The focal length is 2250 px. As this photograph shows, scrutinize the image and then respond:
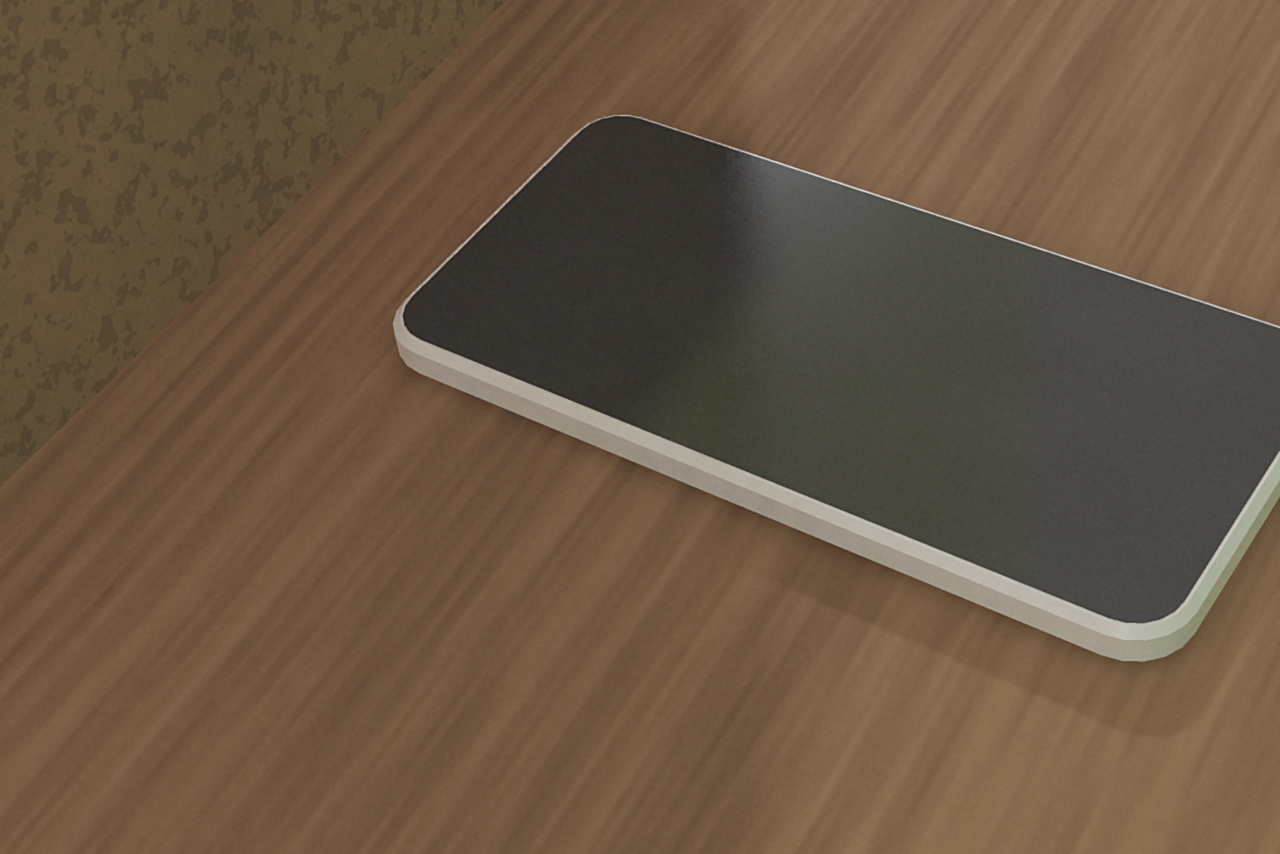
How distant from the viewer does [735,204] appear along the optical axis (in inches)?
16.28

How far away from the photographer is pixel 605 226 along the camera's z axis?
16.27 inches

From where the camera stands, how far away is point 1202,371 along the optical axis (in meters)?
0.370

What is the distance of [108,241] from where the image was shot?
1.307 ft

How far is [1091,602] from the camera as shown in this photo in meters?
0.339

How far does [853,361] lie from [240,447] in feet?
0.354

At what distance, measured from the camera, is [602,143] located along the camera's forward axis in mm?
431

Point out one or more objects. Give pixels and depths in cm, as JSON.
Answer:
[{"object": "phone", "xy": [873, 378], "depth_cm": 37.8}]

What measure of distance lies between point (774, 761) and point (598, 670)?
0.108ft

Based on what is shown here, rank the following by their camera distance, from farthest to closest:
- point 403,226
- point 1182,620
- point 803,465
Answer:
point 403,226 > point 803,465 > point 1182,620

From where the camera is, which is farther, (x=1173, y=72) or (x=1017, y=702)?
(x=1173, y=72)

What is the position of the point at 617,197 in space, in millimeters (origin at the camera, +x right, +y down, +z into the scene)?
(-4, -43, 419)

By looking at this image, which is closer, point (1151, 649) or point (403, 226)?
point (1151, 649)

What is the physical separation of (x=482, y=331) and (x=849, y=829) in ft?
0.389

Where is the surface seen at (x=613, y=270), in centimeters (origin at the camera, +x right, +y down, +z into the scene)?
(-0.5, -2.8, 40.4)

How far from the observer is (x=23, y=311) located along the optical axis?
386mm

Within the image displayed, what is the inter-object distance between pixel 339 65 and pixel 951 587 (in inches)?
6.64

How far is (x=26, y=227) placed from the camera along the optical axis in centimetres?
38.0
